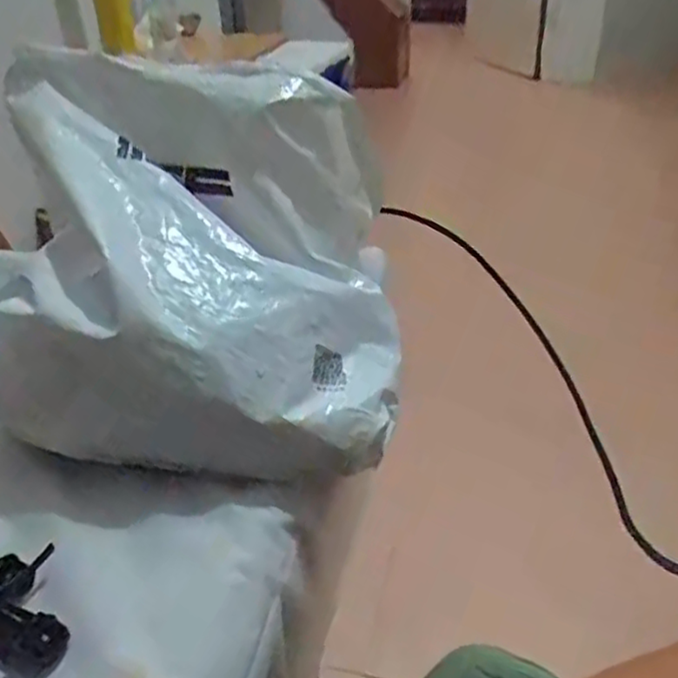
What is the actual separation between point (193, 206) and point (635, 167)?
314 millimetres

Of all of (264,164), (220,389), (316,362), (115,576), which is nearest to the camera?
(115,576)

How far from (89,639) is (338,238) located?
1.105ft

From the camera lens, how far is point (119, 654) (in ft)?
1.11

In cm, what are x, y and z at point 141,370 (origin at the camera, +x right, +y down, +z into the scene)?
(-11.9, 1.9, 41.5)

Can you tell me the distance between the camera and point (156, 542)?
39.0 cm

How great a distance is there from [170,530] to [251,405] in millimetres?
86

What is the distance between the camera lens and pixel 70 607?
14.25 inches

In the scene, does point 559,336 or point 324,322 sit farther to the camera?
point 559,336

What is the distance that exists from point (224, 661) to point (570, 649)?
2.564ft

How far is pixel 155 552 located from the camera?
0.38 meters

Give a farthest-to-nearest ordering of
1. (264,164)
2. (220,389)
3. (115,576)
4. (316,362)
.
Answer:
(264,164) > (316,362) > (220,389) > (115,576)

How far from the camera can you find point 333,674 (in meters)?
0.90

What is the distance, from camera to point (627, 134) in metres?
0.44

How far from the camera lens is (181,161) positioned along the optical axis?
1.717 feet

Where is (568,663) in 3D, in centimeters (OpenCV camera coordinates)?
(32.6, 46.2, 96.1)

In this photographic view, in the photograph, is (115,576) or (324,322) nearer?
(115,576)

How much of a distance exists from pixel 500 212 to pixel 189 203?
296mm

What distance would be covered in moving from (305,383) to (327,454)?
4.7cm

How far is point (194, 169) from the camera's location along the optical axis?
0.52m

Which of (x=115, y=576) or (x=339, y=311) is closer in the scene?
(x=115, y=576)

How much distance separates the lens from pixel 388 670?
994 mm

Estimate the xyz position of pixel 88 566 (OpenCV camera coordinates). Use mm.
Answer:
(-140, 127, 382)
